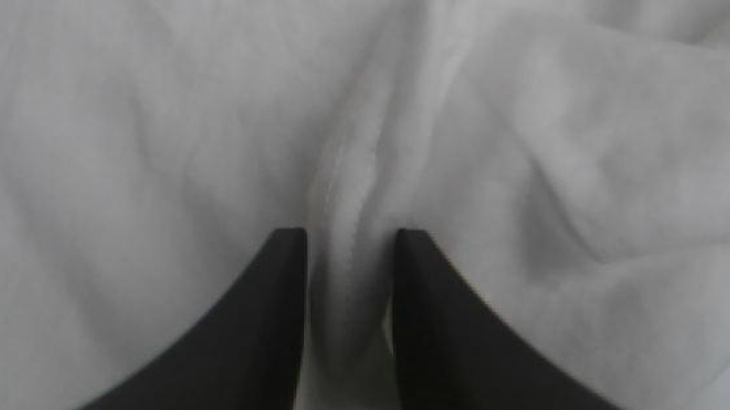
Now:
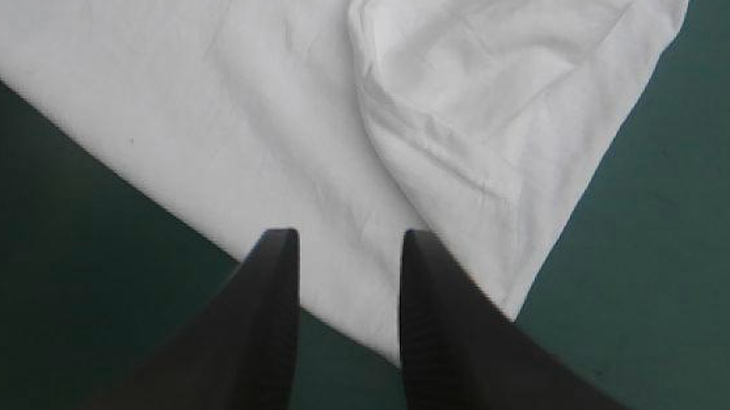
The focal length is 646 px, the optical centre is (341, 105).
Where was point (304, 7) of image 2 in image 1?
[171, 73]
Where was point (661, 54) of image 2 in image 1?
out of view
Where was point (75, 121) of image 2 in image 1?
out of view
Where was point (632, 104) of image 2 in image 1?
out of view
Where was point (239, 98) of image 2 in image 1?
[57, 267]
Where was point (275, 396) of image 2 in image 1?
on the gripper
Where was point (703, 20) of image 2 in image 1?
out of view
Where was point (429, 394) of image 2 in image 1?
on the gripper
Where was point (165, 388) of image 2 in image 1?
on the gripper
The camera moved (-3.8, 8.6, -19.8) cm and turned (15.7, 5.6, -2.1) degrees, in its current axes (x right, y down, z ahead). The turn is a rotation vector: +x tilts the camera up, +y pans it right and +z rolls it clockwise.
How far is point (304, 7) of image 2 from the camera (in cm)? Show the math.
Match in image 1: (171, 73)
Lens distortion: small
Corrected for the turn = (171, 73) rotated by (-15.7, -5.6, 2.1) degrees = (94, 247)
Shift in y = 247 − 7 = 240 px
Pixels from centre = 247 − 105 = 142 px
Depth = (focal length × move down − pixels from centre × move ahead) ÷ shift = (646 × 8.6 − 142 × (-19.8)) ÷ 240 = (5555.6 − (-2811.6)) ÷ 240 = 8367.2 ÷ 240 = 34.9 cm
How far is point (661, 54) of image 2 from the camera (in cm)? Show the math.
Match in image 1: out of view, so can't triangulate
Depth by eye ≈ 32.4 cm
